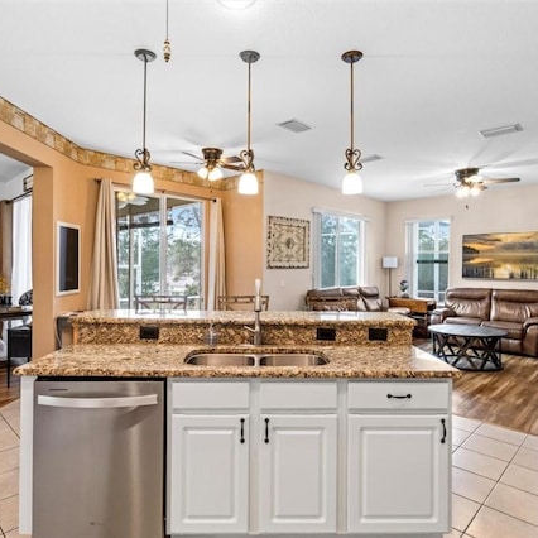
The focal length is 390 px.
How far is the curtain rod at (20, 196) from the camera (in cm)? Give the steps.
Opposite edges: (8, 200), (32, 193)
Real size ≈ 37.5 cm
Apparent size = √((32 − 8)² + (200 − 193)²) = 25 px
Distance = focal length × real size ÷ apparent size = 390 × 37.5 ÷ 25 = 585.0 cm
